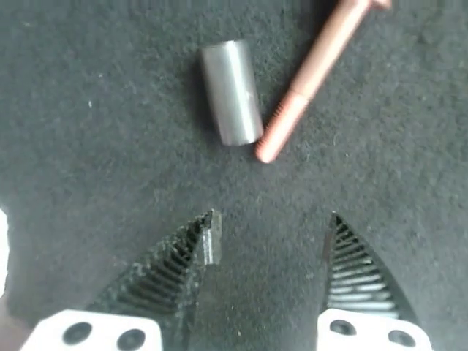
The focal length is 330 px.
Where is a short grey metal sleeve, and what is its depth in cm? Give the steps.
Pixel: (228, 71)
Edge pixels: (223, 42), (241, 144)
Apparent span = sqrt((241 - 223)**2 + (144 - 42)**2) = 104 px
Physical span ~ 3.8 cm
Depth = focal length * physical span / apparent span = 330 * 3.8 / 104 = 12.1 cm
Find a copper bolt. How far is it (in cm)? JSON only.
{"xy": [349, 12], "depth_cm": 11.9}
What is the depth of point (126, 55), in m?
0.133
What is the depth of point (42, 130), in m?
0.144
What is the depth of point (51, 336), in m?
0.072
